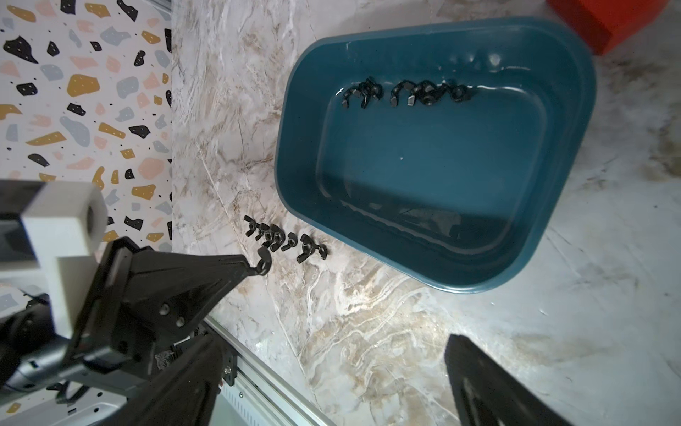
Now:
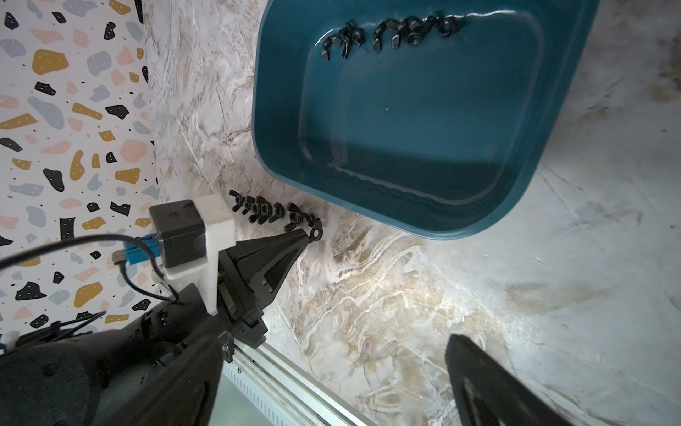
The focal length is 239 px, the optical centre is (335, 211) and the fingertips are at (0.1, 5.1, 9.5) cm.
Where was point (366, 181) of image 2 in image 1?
[379, 222]
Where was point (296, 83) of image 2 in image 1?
[317, 125]
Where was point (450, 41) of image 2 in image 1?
[461, 106]
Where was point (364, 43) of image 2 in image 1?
[381, 97]
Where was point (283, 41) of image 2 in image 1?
[308, 88]
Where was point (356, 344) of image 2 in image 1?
[362, 378]
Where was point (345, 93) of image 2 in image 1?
[362, 139]
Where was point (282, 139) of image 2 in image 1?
[300, 176]
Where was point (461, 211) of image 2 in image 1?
[469, 260]
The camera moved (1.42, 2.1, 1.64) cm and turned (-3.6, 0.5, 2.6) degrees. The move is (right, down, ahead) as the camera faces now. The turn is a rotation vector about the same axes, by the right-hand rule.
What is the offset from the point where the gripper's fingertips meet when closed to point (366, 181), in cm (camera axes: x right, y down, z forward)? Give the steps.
Same point in image 1: (379, 222)
Lens distortion: small, but non-square pixels can throw off triangulation
Depth by eye ≈ 24.0 cm
Right of the camera ≈ 3.1 cm
Down from the camera ≈ -2.8 cm
From the fingertips = (right, down, depth) − fingertips = (3.1, -2.8, 24.0) − (0.1, 5.1, 9.5) = (3.0, -7.9, 14.5) cm
Between the fingers? no
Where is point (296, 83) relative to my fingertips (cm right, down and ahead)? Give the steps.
Same point in image 1: (317, 125)
Lens distortion: small, but non-square pixels can throw off triangulation
Depth by eye ≈ 27.2 cm
Right of the camera ≈ -4.4 cm
Down from the camera ≈ -13.6 cm
From the fingertips = (right, down, depth) − fingertips = (-4.4, -13.6, 27.2) − (0.1, 5.1, 9.5) = (-4.5, -18.7, 17.7) cm
Between the fingers? no
